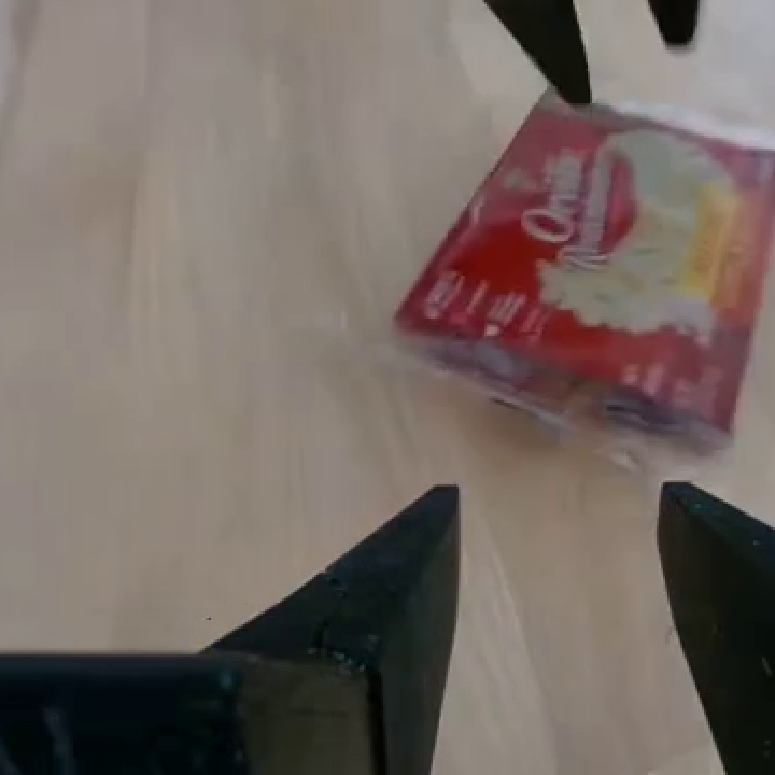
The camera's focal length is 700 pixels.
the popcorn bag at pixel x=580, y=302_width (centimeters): 10.6
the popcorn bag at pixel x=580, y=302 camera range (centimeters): 21.7
